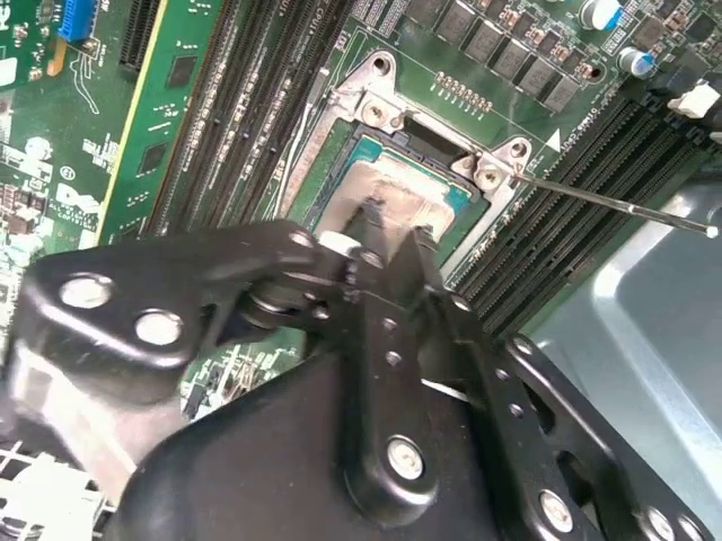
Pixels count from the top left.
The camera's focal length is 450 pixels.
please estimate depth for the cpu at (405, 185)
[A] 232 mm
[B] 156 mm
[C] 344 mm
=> [B] 156 mm
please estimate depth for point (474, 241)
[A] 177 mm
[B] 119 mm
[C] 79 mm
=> [A] 177 mm
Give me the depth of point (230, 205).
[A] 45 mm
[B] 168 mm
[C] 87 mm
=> [B] 168 mm
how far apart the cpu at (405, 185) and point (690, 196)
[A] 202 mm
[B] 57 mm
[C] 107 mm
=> [C] 107 mm
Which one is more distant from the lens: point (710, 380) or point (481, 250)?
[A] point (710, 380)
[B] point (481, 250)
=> [B] point (481, 250)
